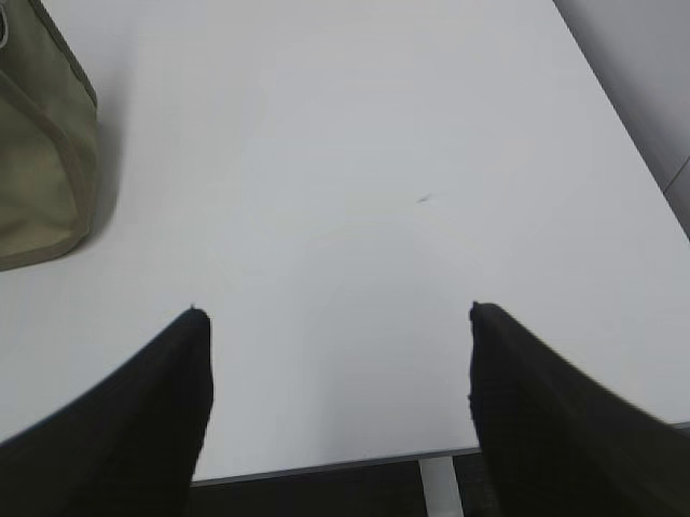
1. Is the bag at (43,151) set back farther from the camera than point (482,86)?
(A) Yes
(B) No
(B)
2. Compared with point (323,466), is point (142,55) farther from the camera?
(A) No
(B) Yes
(B)
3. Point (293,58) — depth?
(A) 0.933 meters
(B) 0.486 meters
(B)
